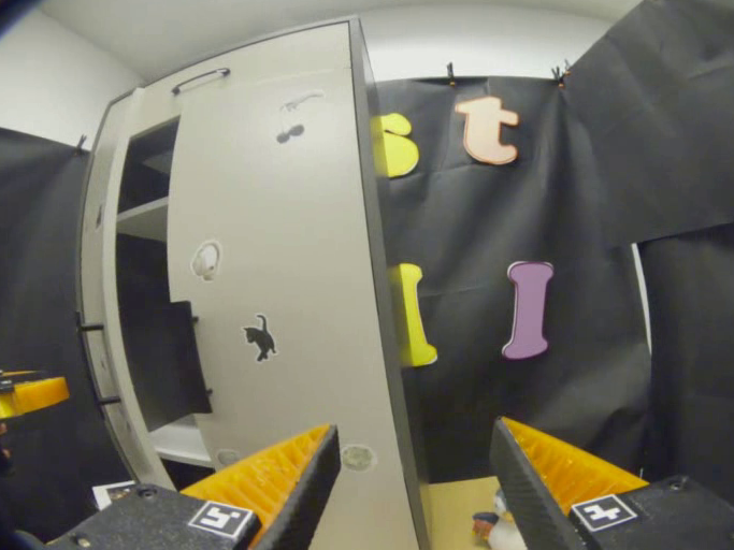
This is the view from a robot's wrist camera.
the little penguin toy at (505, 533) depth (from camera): 43cm
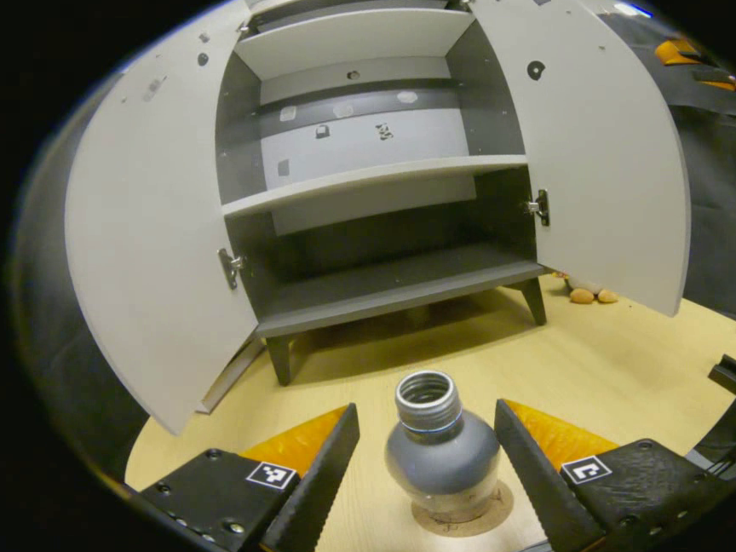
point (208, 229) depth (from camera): 29cm
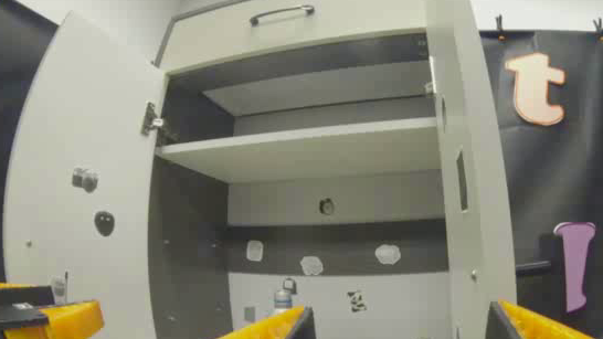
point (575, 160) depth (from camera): 74cm
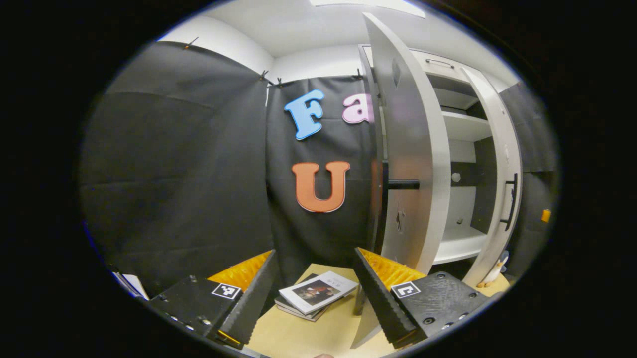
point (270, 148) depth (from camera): 91cm
